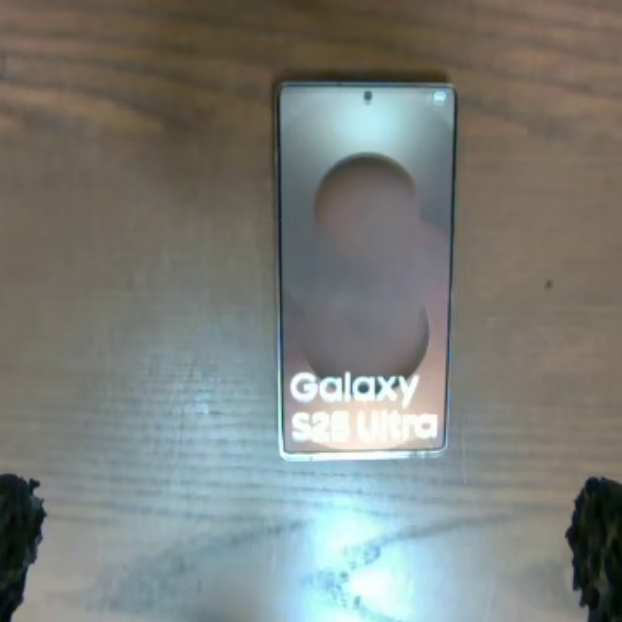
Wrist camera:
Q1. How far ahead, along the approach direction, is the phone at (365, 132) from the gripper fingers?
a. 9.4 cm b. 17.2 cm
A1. b

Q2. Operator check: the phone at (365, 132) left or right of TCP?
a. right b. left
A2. a

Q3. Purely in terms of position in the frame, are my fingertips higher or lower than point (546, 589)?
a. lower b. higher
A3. b

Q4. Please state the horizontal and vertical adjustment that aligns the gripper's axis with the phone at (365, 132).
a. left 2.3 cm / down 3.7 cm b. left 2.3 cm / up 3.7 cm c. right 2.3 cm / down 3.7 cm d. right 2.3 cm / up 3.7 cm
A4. d

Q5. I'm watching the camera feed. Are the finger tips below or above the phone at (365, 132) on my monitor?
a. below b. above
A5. a

